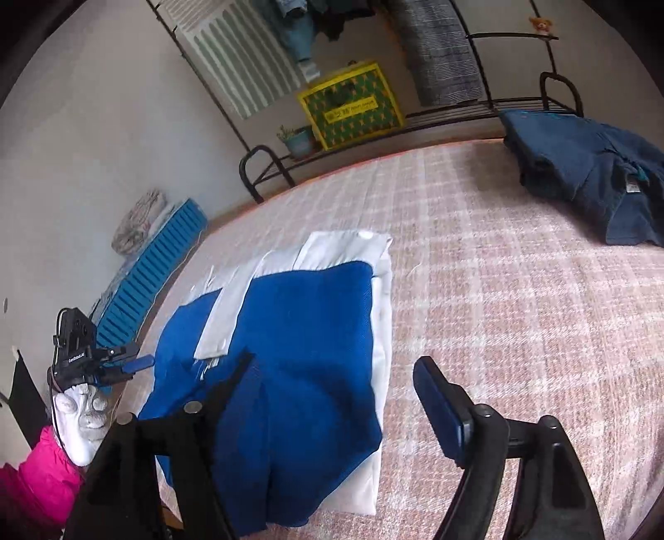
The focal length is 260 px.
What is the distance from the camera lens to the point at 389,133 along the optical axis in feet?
2.788

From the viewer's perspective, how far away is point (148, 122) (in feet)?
4.397

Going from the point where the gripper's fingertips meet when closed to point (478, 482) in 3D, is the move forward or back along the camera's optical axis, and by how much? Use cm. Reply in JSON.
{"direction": "back", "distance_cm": 8.9}

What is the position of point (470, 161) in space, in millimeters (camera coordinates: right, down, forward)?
(212, -197, 319)

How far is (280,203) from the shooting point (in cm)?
51.1

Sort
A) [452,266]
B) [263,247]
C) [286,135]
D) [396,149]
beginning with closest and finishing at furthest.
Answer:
1. [452,266]
2. [263,247]
3. [286,135]
4. [396,149]

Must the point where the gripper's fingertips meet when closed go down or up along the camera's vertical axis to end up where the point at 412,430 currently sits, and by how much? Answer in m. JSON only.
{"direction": "down", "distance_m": 0.063}

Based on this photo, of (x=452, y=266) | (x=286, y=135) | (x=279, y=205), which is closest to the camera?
(x=452, y=266)

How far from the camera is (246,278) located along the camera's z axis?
1.166ft

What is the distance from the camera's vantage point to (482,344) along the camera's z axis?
168mm

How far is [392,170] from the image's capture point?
393 mm

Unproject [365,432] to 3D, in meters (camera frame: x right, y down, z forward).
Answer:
(0.023, 0.104, 0.163)

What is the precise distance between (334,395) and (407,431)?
6.5cm

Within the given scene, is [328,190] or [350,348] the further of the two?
[328,190]

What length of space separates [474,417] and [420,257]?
0.666 ft

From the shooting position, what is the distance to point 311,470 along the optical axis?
0.157 metres

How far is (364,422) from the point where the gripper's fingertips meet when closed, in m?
0.076

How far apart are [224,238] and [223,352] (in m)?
0.343

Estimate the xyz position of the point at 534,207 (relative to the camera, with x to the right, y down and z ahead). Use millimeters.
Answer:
(231, -93, 216)

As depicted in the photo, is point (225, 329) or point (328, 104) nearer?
point (225, 329)

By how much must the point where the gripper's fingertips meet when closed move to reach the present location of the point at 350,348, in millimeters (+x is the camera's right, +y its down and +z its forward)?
(13, 14, 82)

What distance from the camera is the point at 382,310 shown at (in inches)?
9.04

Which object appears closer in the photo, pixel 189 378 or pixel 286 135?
pixel 189 378

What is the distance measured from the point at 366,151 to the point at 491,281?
1.359 meters

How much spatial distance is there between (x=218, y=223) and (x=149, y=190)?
87.3 cm

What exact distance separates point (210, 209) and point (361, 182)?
2104 millimetres

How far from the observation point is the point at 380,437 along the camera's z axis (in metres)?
0.158
